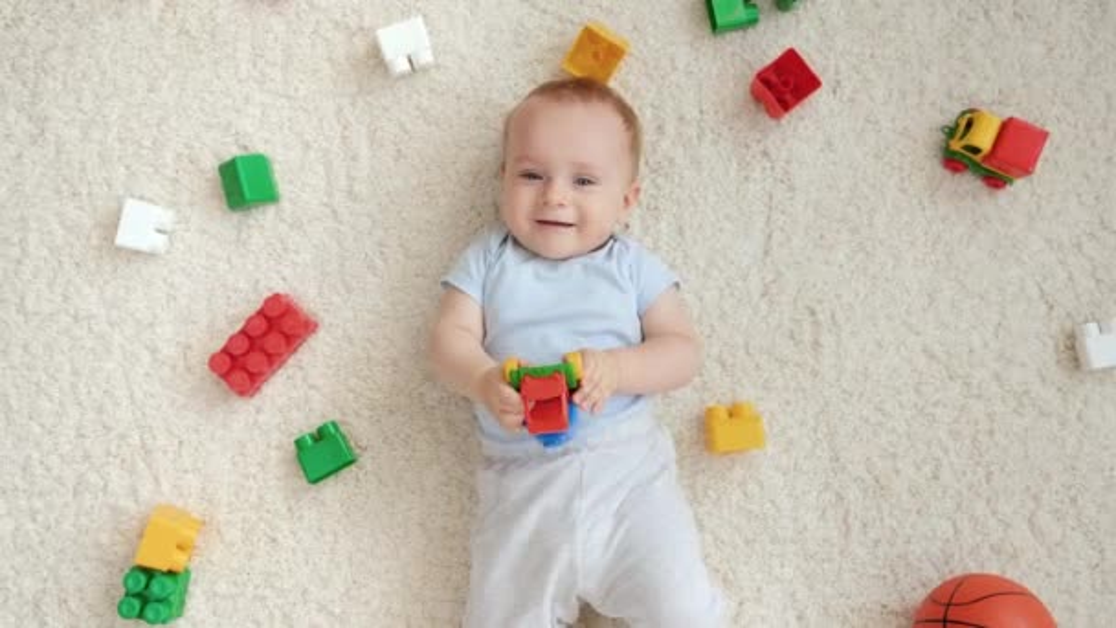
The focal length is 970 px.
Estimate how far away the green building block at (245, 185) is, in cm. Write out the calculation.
Edge pixels: (221, 187), (274, 174)
True size: about 7.3 cm
Size in the image = sqrt((274 - 221)^2 + (187 - 174)^2) = 55 px
Depth = focal length * true size / size in the image = 970 * 7.3 / 55 = 128.7 cm
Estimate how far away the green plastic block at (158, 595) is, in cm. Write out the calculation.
Edge pixels: (118, 601), (186, 601)
True size: about 8.4 cm
Size in the image = 186 - 118 = 68 px
Depth = focal length * true size / size in the image = 970 * 8.4 / 68 = 119.8 cm
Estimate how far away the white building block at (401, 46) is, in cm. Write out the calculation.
Edge pixels: (380, 55), (430, 38)
True size: about 7.1 cm
Size in the image = sqrt((430 - 380)^2 + (55 - 38)^2) = 53 px
Depth = focal length * true size / size in the image = 970 * 7.1 / 53 = 129.9 cm
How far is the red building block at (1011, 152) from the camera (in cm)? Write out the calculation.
Edge pixels: (1029, 122), (1003, 174)
True size: about 7.7 cm
Size in the image = sqrt((1029 - 1003)^2 + (174 - 122)^2) = 58 px
Depth = focal length * true size / size in the image = 970 * 7.7 / 58 = 128.8 cm
